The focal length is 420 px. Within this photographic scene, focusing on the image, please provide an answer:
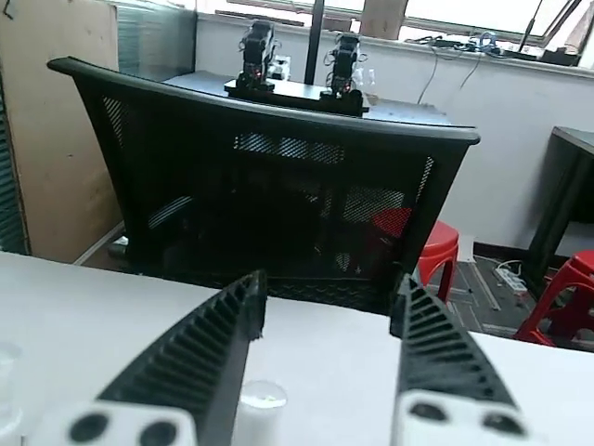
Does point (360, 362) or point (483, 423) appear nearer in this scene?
point (483, 423)

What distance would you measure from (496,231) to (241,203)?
190.7 centimetres

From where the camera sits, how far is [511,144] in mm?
1997

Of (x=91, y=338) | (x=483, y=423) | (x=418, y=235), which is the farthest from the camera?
(x=418, y=235)

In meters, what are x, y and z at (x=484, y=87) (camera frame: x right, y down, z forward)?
(0.814, -0.616, 1.912)

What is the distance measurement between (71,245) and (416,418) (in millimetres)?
1294

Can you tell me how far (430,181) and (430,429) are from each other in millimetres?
525

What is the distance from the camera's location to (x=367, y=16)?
1.885 metres

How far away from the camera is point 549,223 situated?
2.019 metres

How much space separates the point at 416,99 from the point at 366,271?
1.501 metres

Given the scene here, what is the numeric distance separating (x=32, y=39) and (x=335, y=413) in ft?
3.105

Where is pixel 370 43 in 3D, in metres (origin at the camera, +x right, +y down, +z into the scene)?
(0.294, -0.803, 1.874)

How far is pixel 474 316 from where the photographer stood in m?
1.711

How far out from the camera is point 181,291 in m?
0.473

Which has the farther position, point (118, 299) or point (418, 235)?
point (418, 235)

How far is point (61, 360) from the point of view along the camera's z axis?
0.356 metres

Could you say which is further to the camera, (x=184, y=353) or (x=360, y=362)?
(x=360, y=362)

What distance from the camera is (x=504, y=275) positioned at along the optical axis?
6.716 ft

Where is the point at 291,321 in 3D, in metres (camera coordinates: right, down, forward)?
(-0.014, 0.106, 0.453)

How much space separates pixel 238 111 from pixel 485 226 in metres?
1.967

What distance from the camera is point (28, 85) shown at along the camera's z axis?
34.88 inches

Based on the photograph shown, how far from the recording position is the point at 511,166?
6.699ft

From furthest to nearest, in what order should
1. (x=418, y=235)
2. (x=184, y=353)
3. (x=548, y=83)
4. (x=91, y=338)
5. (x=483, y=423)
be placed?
(x=548, y=83) > (x=418, y=235) > (x=91, y=338) > (x=184, y=353) > (x=483, y=423)
